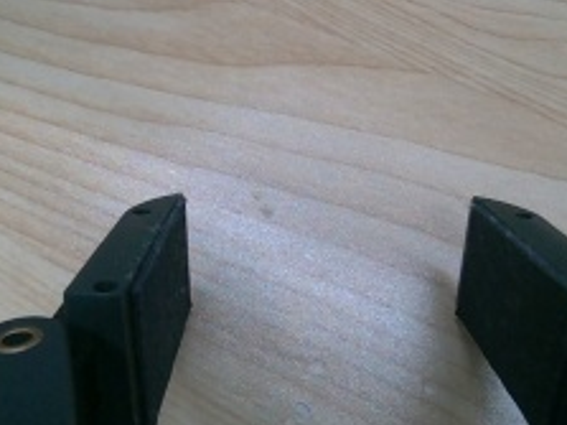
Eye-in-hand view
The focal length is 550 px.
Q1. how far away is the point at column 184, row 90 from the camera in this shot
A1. 13.5 centimetres.

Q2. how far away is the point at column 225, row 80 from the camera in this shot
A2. 13.6 centimetres.

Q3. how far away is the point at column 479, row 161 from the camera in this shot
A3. 12.5 centimetres.

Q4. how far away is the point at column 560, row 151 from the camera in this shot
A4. 12.7 centimetres.

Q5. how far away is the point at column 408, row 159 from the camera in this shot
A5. 12.5 centimetres.

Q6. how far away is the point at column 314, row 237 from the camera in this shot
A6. 11.5 centimetres.

